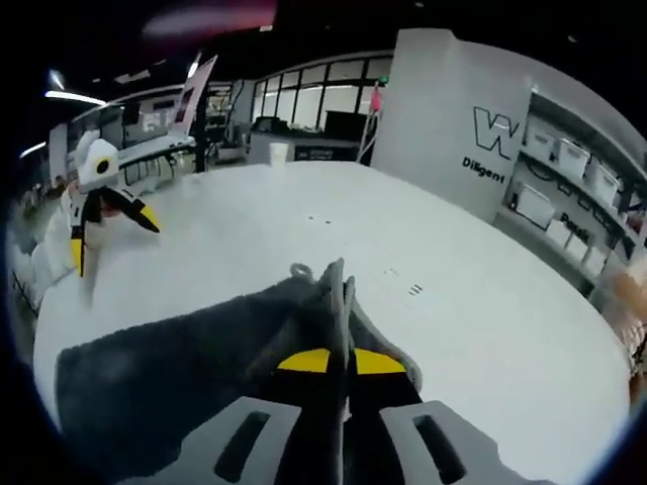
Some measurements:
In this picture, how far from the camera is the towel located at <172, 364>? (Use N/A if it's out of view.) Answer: 118 millimeters
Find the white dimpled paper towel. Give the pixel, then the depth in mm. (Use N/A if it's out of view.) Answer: N/A
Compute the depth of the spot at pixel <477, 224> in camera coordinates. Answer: 595 millimeters
